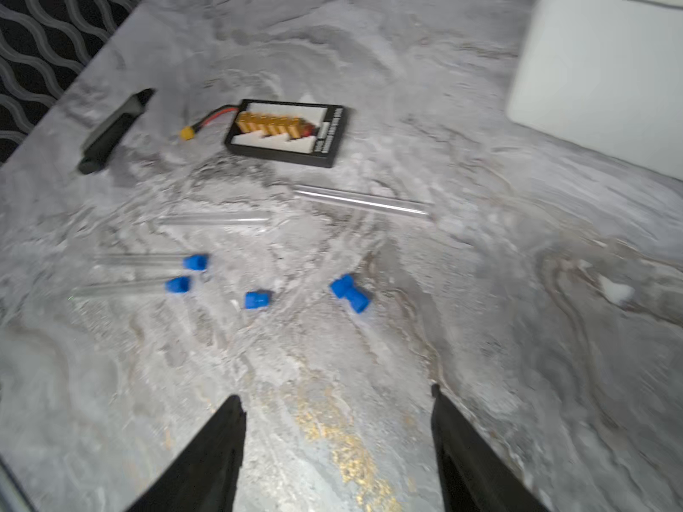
Q: Were the photo printed and hung upside down on a wall, which of the bare tube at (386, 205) or the bright blue plastic stopper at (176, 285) would be seen nearer the ceiling?
[A] the bright blue plastic stopper
[B] the bare tube
A: A
Q: If the bright blue plastic stopper and the bare tube were packed in a box in reverse order from how the photo shows them, which side would the bare tube be on, left or right?
[A] left
[B] right
A: A
Q: For a loop over y counting down from height-1 in top-left-origin pixel coordinates, which is reached first, the bright blue plastic stopper or the bare tube?
[A] the bare tube
[B] the bright blue plastic stopper
A: B
Q: On the horizontal interval spanning the centers of the bare tube and the bright blue plastic stopper, which end, left or right, is the bare tube at?
[A] right
[B] left
A: A
